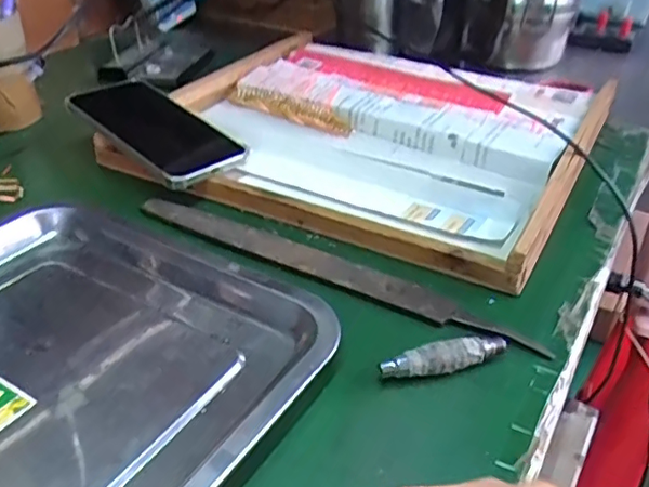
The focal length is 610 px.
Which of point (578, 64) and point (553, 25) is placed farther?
point (578, 64)

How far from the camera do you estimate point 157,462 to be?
282 millimetres

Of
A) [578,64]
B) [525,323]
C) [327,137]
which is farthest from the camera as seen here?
[578,64]

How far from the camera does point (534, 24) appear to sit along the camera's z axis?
2.586ft

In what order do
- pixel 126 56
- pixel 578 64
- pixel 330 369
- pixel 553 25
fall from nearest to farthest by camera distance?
pixel 330 369 → pixel 126 56 → pixel 553 25 → pixel 578 64

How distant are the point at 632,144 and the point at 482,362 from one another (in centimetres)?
36.5

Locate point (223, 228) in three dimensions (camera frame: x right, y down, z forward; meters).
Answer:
(-0.073, -0.010, 0.439)

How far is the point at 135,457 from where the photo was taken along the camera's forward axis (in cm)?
28.3

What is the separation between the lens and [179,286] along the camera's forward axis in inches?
15.24

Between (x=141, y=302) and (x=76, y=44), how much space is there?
24.08 inches

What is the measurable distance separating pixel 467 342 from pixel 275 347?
0.10 m

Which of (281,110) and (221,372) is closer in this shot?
(221,372)

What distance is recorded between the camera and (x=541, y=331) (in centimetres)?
36.2

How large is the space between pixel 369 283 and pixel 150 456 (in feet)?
0.55

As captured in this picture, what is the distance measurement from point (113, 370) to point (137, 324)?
0.04m

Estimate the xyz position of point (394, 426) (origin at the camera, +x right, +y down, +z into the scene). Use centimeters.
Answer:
(3.4, 9.0, 30.1)

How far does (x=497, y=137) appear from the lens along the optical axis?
52.7cm

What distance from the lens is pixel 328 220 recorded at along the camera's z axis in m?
0.44

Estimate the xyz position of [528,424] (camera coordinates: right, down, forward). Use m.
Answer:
(0.101, 0.089, 0.302)

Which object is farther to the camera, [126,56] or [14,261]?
[126,56]

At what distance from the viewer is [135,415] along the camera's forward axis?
30.3 cm

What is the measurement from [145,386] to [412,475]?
0.14 metres

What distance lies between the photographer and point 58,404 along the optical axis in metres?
0.31
